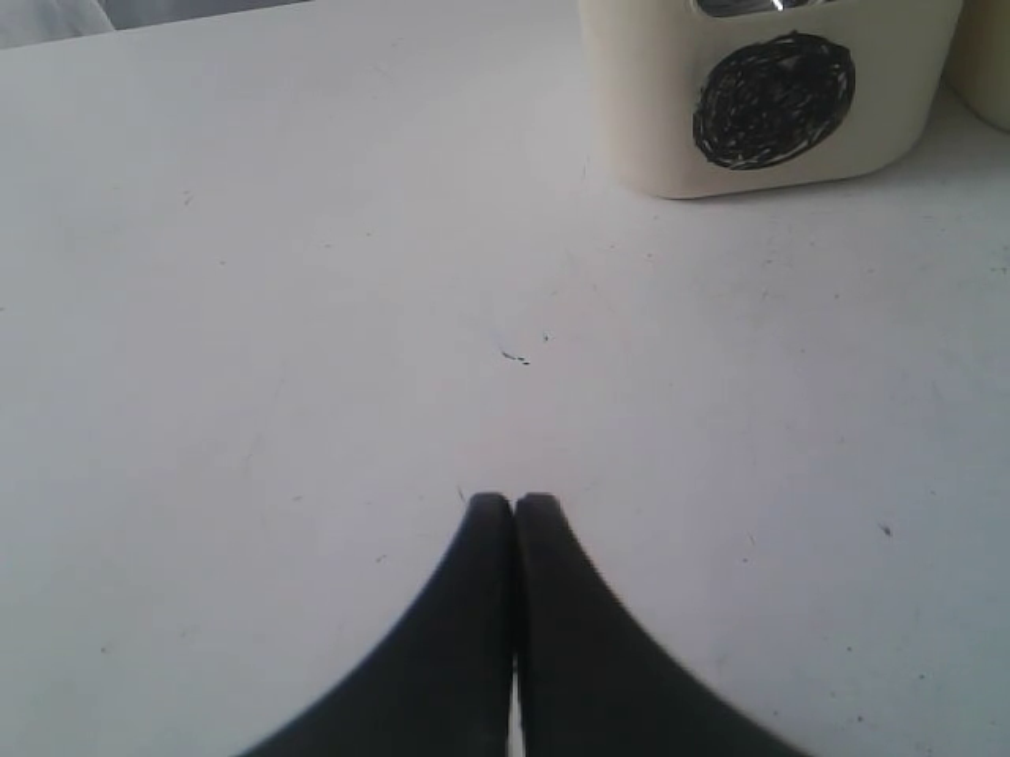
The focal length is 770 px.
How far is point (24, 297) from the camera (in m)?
0.406
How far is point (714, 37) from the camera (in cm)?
30.7
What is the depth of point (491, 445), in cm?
28.8
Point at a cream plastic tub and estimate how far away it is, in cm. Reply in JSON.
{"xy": [815, 93], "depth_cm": 32.6}
